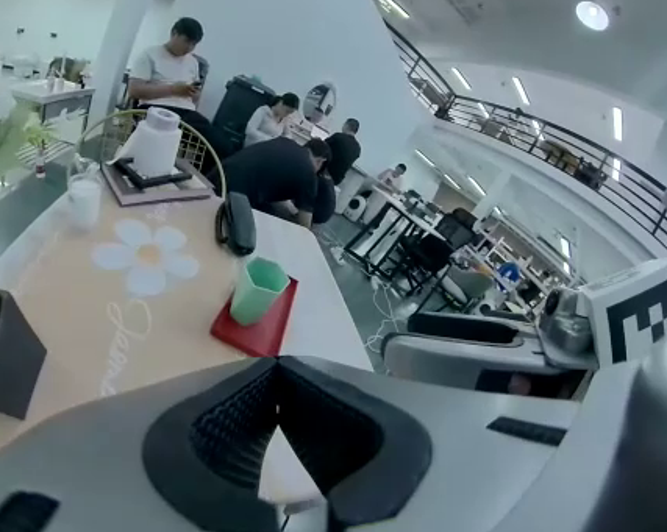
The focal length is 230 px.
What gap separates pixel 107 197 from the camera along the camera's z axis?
306 millimetres

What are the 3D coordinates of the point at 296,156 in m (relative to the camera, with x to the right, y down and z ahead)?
(-0.168, -0.539, 1.074)

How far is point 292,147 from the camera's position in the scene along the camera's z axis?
1.08m

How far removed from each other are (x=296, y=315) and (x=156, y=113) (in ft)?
1.58

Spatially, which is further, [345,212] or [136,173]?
[345,212]

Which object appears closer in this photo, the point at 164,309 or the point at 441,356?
the point at 441,356

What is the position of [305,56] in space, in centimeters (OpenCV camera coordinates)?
(-20.5, -255.5, 225.3)

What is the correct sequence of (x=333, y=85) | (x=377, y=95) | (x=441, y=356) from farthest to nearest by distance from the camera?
(x=377, y=95) → (x=333, y=85) → (x=441, y=356)

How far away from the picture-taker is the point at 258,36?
185.7 cm

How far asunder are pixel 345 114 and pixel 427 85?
2.91m

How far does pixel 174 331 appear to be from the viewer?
9.99 inches

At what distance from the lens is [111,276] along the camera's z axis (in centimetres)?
23.4

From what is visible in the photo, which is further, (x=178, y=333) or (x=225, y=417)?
(x=178, y=333)

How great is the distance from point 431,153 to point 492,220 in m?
1.77

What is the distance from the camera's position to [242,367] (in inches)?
3.67

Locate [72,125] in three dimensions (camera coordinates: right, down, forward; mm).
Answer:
(-2300, -1276, 1070)

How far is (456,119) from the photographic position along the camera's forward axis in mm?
4531

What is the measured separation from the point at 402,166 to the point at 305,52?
2280 mm

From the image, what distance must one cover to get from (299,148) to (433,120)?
491.8 cm

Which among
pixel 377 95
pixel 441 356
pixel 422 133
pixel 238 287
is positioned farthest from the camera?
pixel 422 133

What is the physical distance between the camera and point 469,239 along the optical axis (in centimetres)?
271.2

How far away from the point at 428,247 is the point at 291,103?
6.848 ft

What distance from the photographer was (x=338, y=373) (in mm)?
94
